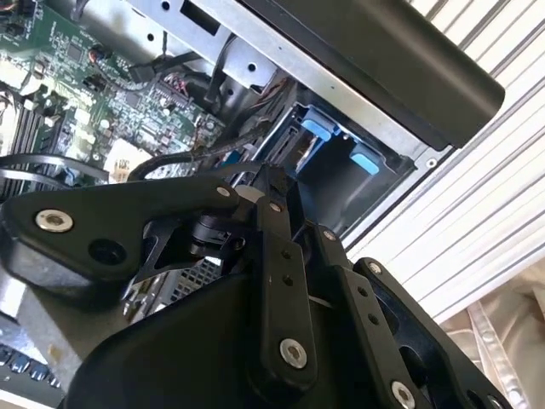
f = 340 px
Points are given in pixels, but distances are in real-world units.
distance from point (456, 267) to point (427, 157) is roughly 30.2 centimetres
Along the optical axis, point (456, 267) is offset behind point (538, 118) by 9.9 centimetres.
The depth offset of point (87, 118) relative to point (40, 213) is 25.6 centimetres.
